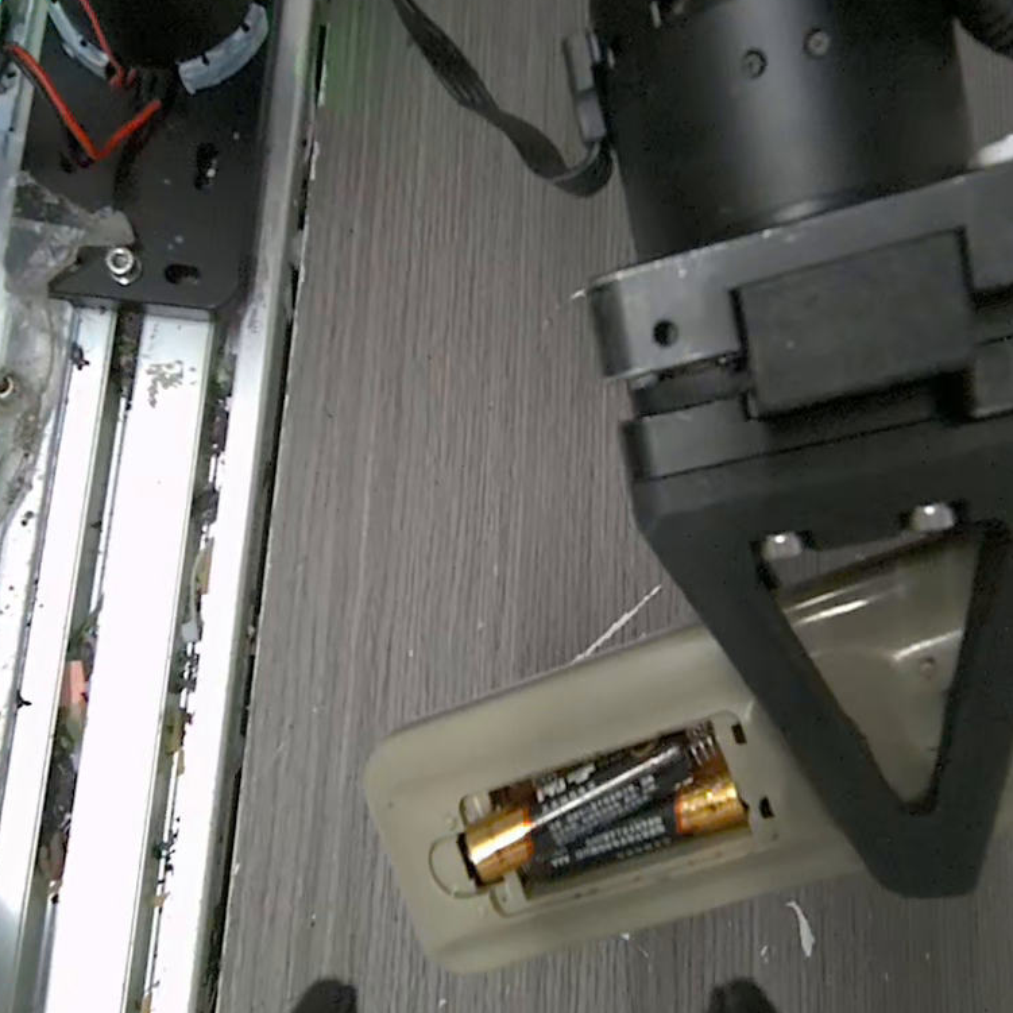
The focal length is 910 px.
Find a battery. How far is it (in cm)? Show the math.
Location: (556, 809)
Edge pixels: (461, 848), (722, 756)
Size in the image = sqrt((722 - 461)**2 + (848 - 756)**2) = 277 px
True size ~ 5.2 cm
Depth = focal length * true size / size in the image = 910 * 5.2 / 277 = 17.1 cm
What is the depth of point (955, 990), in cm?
29.0
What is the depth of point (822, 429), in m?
0.130
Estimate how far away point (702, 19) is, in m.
0.132
